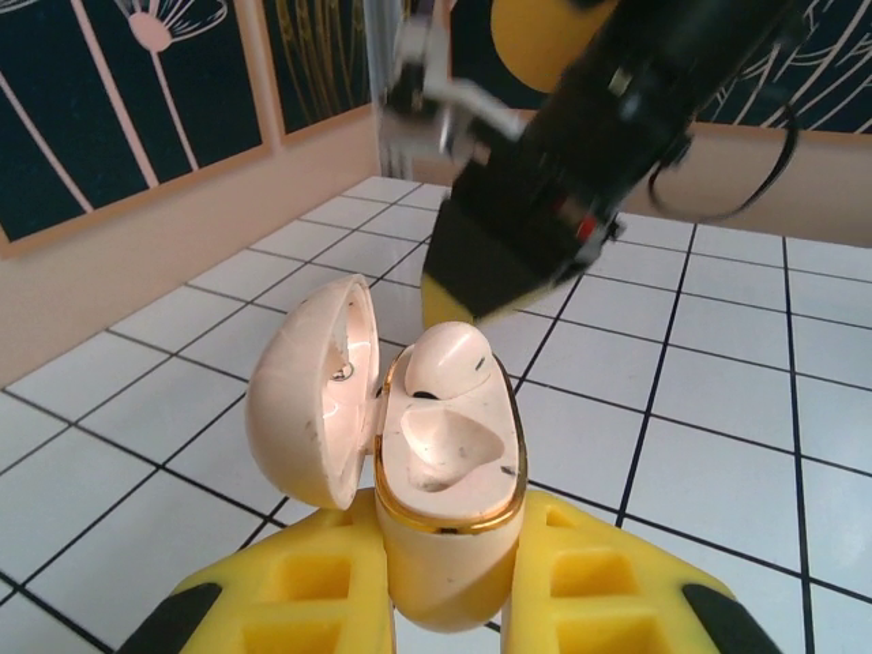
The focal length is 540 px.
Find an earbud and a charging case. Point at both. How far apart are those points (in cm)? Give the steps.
Earbud: pixel (453, 361), depth ≈ 9.0 cm
Charging case: pixel (450, 455), depth ≈ 8.0 cm
Offset in the image plane ≈ 1.3 cm
Depth offset = 9.0 - 8.0 = 1.0 cm
Straight-line distance = √(offset in the image plane² + depth offset²) = √(1.3² + 1.0²) = 1.6 cm
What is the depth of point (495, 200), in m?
0.233
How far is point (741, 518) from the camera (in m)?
0.331
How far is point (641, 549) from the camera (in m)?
0.069
